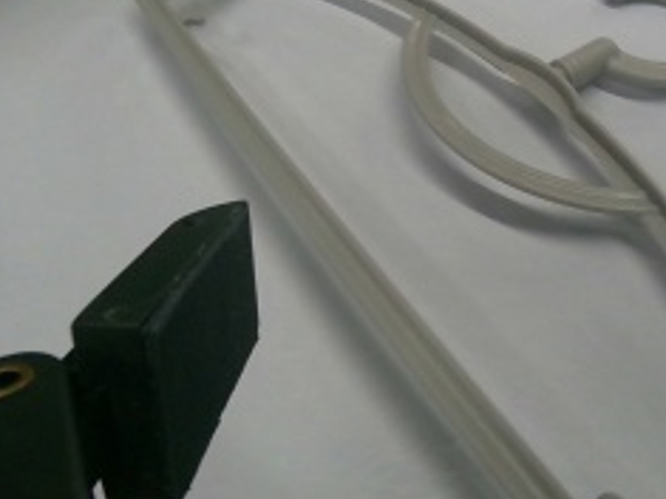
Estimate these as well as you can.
- Pick the nearer of point column 168, row 151 and point column 352, row 491. Answer in a sentence.
- In this photo, of point column 168, row 151 and point column 352, row 491, the one closer to the camera is point column 352, row 491.
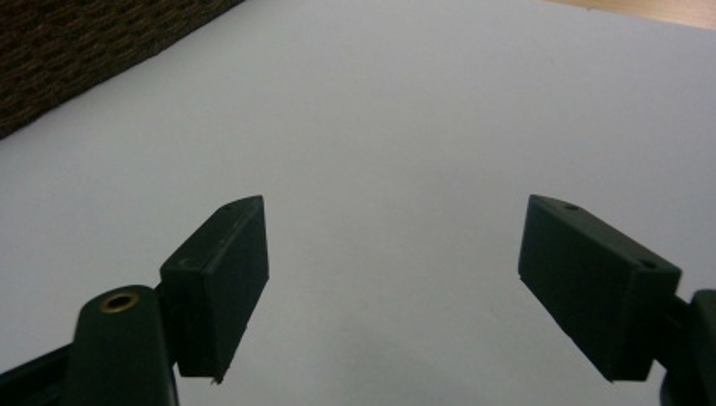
- Pick the nearer of point column 415, row 270 and point column 283, row 150. Answer in a sentence.
- In this photo, of point column 415, row 270 and point column 283, row 150, the one closer to the camera is point column 415, row 270.
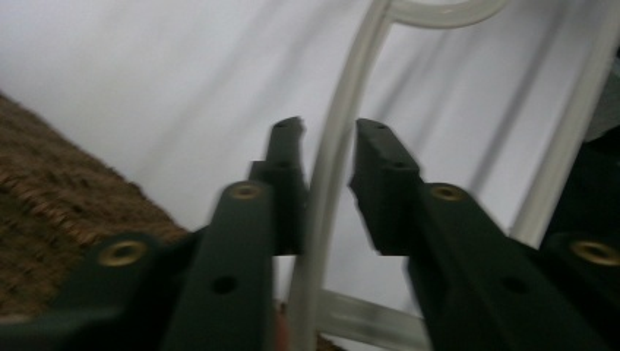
- Pick the nearer of point column 385, row 182 and point column 328, row 16. Answer in a sentence.
- In this photo, of point column 385, row 182 and point column 328, row 16, the one closer to the camera is point column 385, row 182.
